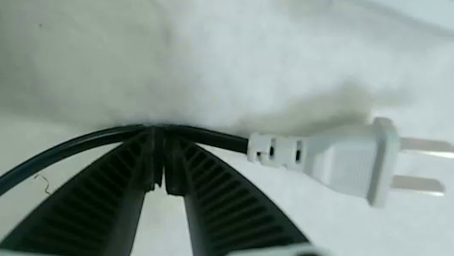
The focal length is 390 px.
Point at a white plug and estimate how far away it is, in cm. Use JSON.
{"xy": [349, 157], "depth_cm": 13.2}
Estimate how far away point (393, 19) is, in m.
0.126
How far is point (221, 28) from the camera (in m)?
0.128
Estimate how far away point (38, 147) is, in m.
0.154
